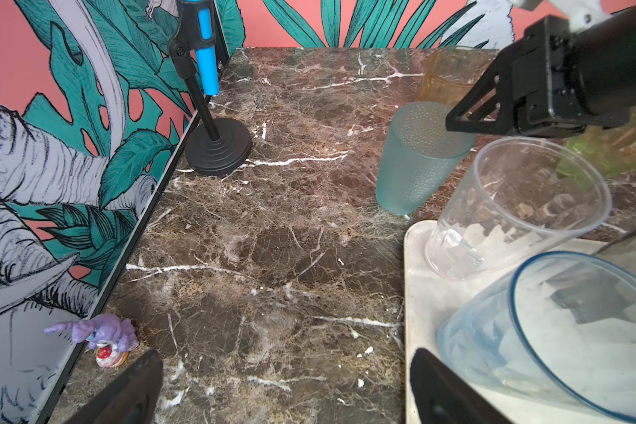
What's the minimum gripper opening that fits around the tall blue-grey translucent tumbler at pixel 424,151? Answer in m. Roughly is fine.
Around 0.07 meters

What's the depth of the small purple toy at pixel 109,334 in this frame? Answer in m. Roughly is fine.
Around 0.26 meters

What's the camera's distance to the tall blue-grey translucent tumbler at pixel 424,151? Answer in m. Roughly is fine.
Around 0.25 meters

